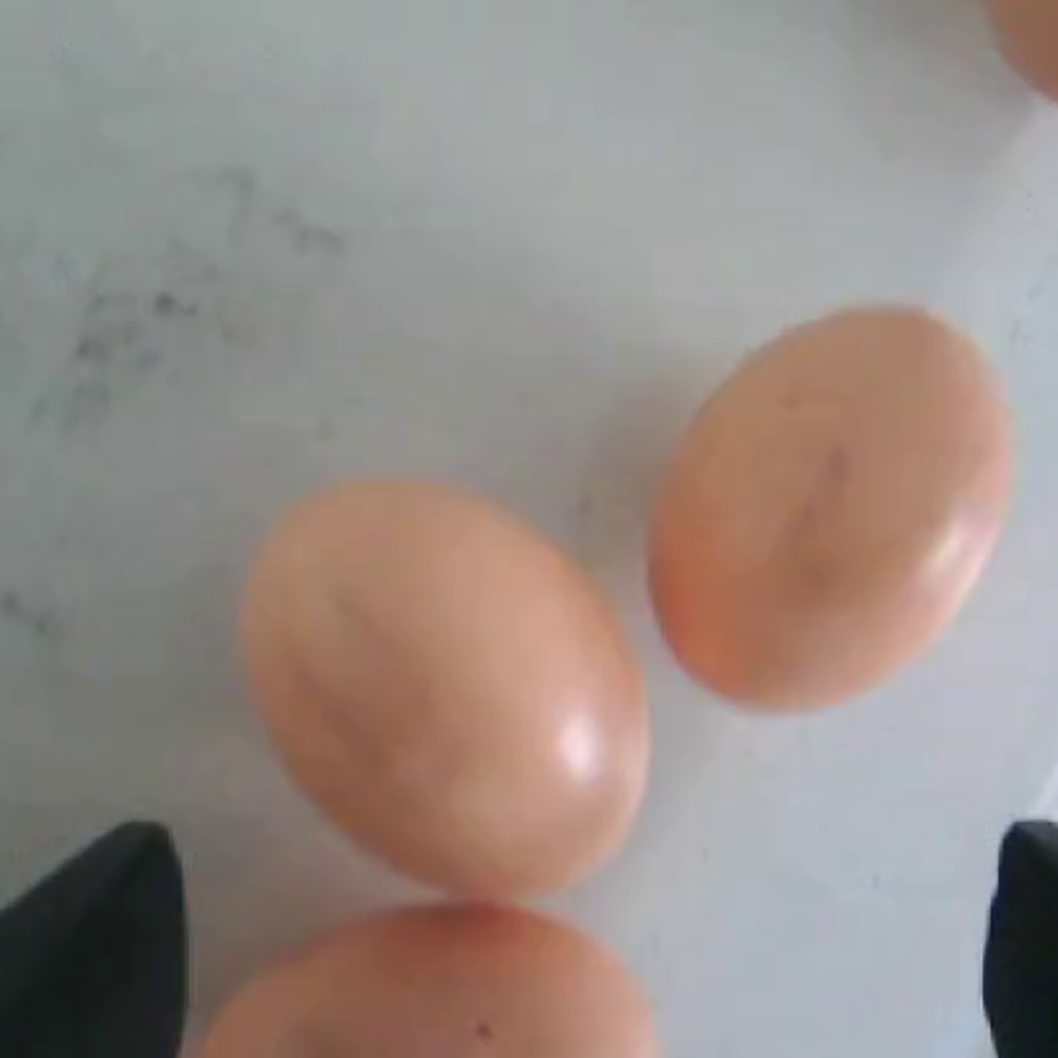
Seen from the camera, the smooth orange-brown oval egg at (447, 678) lies at a depth of 0.139 m.
In reality, the smooth orange-brown oval egg at (447, 678) is 0.055 m wide.
